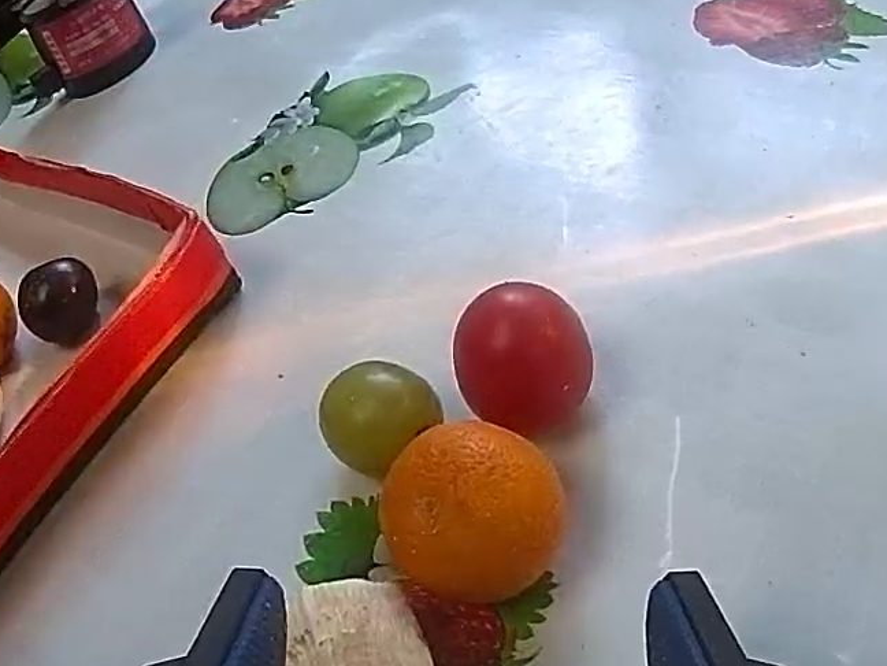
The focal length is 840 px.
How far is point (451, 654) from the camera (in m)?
0.162
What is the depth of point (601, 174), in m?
0.239
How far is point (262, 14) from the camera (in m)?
0.394
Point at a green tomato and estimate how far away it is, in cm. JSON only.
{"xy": [379, 411], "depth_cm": 17.8}
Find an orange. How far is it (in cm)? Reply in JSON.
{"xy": [471, 511], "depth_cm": 14.8}
